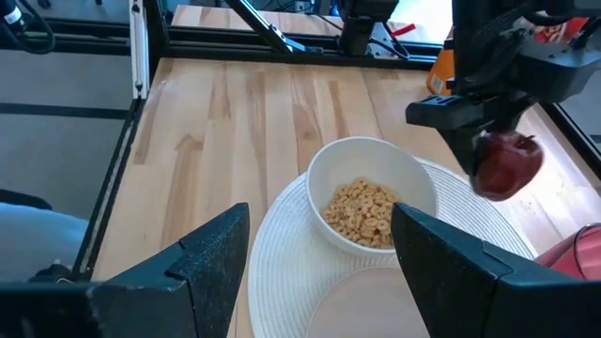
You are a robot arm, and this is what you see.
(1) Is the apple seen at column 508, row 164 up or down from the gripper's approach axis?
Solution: The gripper should go down.
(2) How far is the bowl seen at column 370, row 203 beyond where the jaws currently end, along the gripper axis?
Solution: 23.9cm along the approach axis.
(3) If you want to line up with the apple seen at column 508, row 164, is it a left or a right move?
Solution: Looks like right.
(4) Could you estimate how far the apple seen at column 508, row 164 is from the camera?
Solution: 30.2cm.
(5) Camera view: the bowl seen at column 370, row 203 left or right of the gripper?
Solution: Right, judging by the image.
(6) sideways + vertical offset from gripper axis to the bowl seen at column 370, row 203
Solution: You'd move 7.3cm to the right and 11.3cm down.
